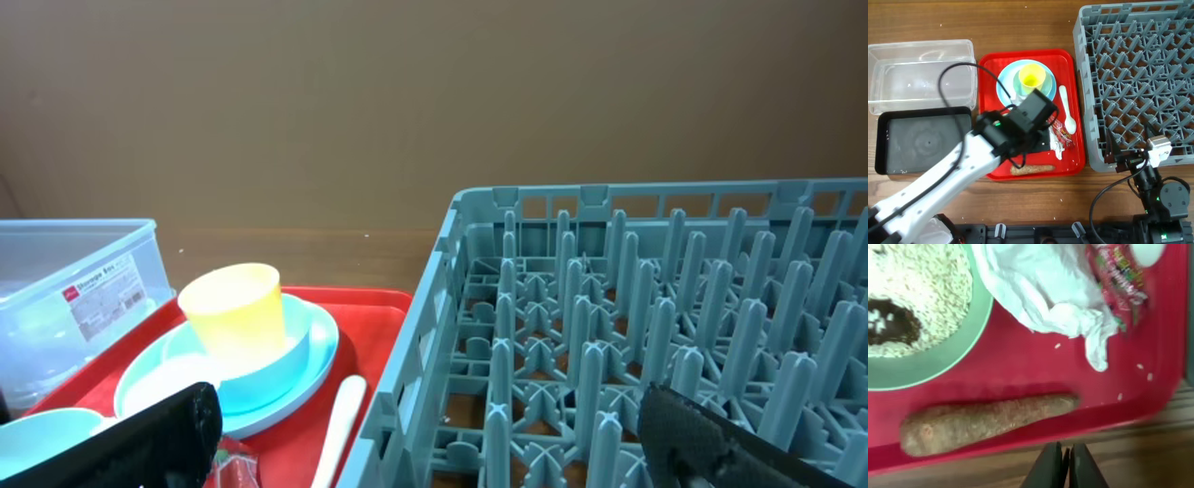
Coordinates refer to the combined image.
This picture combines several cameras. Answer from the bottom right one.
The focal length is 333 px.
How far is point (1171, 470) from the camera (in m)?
0.311
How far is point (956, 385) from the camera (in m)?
0.235
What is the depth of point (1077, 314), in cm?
22.7
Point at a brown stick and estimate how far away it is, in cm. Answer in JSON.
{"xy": [987, 423], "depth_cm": 22.1}
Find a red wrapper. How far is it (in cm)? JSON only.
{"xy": [1104, 244], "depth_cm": 23.1}
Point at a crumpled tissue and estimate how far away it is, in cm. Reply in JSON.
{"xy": [1029, 251], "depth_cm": 19.7}
